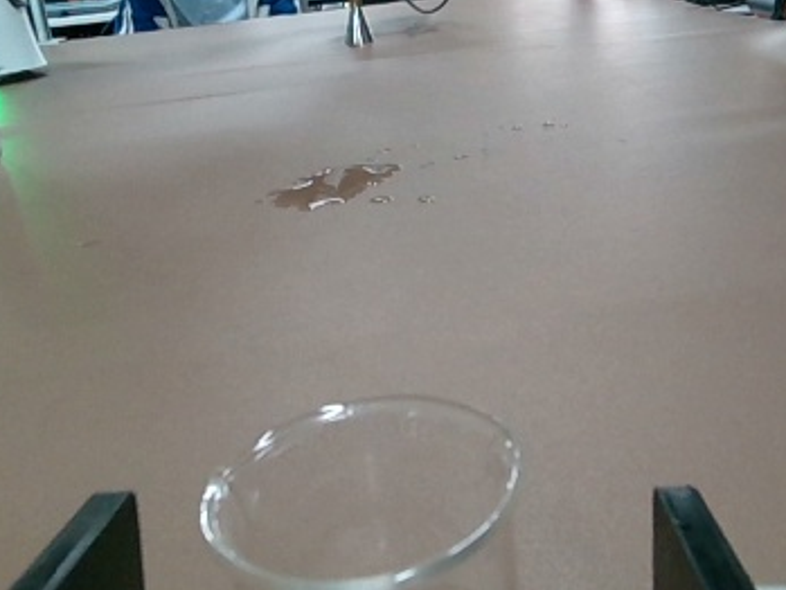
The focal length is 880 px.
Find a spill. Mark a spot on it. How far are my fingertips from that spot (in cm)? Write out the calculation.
Where the fingertips would meet: pixel (400, 499), depth ≈ 16.4 cm
Spill: pixel (320, 190), depth ≈ 52.0 cm
Ahead = object depth - fingertip depth = 52.0 - 16.4 = 35.6 cm
Right of the fingertips ≈ -7.1 cm
Down from the fingertips ≈ -5.5 cm
Total distance = √(ahead² + right² + down²) = √(35.6² + (-7.1)² + (-5.5)²) = 36.7 cm
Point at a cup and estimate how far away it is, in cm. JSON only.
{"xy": [359, 525], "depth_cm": 17.2}
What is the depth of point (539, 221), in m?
0.426
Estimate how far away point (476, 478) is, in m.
0.180
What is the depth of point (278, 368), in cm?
30.6
